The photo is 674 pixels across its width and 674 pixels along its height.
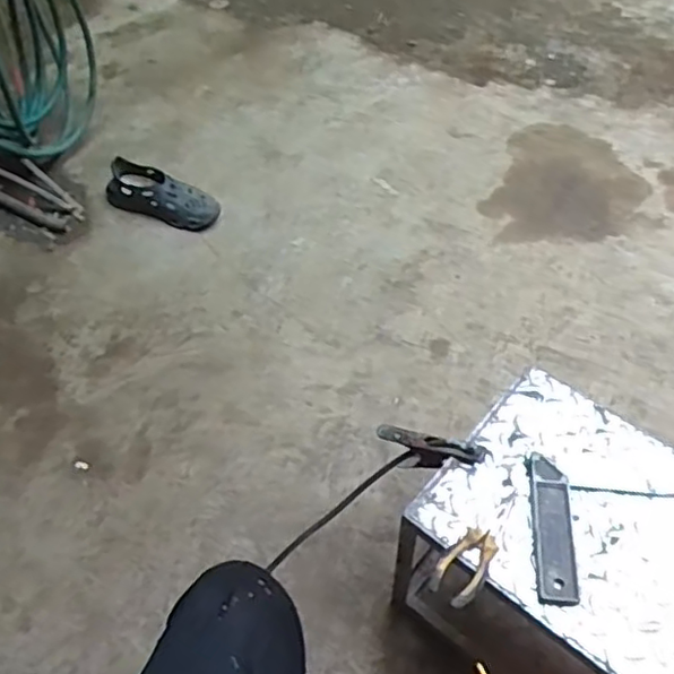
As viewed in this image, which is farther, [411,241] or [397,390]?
[411,241]

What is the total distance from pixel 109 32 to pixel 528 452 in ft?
6.446

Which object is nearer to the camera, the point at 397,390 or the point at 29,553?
the point at 29,553

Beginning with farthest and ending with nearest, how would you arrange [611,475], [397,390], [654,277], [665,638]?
[654,277] > [397,390] > [611,475] > [665,638]

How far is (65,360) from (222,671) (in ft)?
2.938

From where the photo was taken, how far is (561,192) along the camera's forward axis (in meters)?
1.655

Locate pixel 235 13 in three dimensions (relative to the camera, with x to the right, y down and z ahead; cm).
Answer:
(-33.6, -107.4, 231.2)

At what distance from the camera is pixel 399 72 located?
197.8 cm

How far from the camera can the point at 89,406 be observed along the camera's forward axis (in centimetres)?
126.5

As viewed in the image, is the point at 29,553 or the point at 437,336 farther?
the point at 437,336

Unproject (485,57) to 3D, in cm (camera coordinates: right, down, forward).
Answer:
(43.8, -82.4, 205.3)

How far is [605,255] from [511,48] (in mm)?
888

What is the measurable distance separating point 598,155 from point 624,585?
1248mm

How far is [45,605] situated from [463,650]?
2.055 feet

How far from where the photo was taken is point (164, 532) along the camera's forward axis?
111.1 cm

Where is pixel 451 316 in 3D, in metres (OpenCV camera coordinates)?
(0.236, -0.043, 1.432)

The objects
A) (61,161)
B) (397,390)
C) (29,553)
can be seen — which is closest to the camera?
(29,553)

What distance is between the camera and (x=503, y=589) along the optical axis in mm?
787

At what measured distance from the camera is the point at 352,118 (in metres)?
1.814

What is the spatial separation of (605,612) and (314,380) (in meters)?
0.679

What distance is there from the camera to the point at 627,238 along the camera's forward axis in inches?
61.60

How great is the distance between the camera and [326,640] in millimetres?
1030

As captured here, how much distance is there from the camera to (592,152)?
5.733ft
